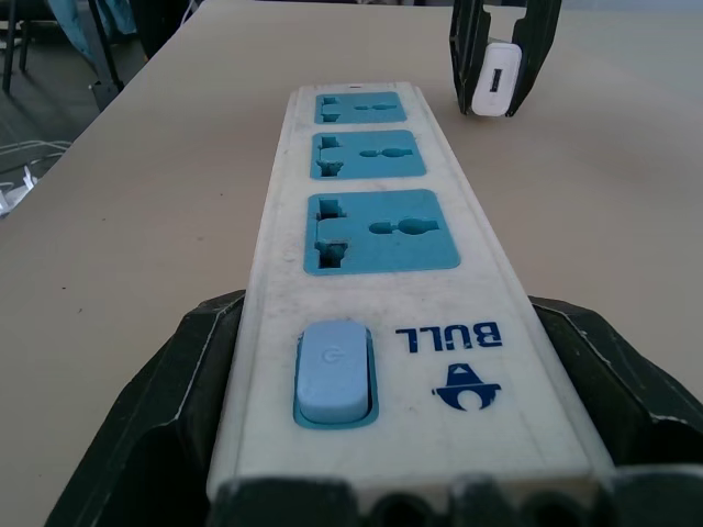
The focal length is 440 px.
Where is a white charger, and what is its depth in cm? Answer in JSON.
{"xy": [497, 82], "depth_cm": 23.9}
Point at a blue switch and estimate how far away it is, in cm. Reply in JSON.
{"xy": [333, 390], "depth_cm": 6.3}
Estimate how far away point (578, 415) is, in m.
0.062
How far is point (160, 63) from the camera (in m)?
0.341
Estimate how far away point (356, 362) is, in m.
0.066
